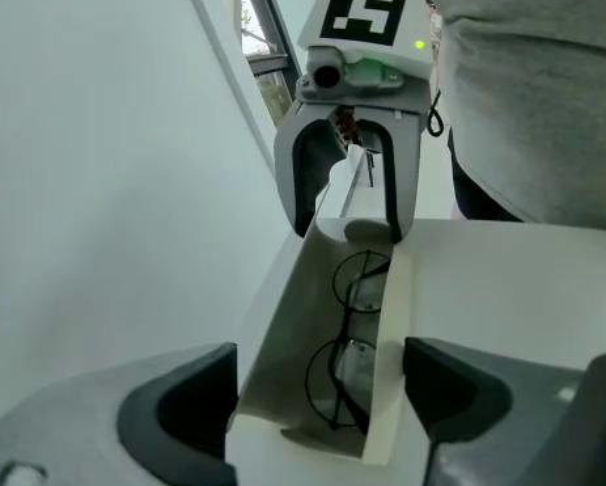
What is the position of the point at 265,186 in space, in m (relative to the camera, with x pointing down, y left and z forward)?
(-0.187, 0.128, 0.647)

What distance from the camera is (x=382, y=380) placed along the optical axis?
8.5 cm

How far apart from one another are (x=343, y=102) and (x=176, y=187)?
40.6 cm

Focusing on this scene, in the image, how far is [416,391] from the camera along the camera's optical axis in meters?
0.069

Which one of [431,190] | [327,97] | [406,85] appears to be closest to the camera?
[406,85]

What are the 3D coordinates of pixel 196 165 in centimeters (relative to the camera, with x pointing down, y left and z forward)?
(-18.3, 25.4, 43.4)

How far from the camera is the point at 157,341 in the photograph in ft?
1.154

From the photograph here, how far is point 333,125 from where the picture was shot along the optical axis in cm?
15.0

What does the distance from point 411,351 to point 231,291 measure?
1.743 ft

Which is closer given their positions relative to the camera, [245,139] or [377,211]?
[245,139]

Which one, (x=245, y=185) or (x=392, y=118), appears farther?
(x=245, y=185)

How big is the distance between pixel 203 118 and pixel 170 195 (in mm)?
214

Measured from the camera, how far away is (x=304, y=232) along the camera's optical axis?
0.162 m

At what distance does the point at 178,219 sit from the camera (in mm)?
406

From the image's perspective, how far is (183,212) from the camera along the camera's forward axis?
41.6 cm

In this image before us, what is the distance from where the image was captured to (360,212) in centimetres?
140.9

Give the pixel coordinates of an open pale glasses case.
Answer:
[297, 309]

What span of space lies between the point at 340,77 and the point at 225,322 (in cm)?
57.5
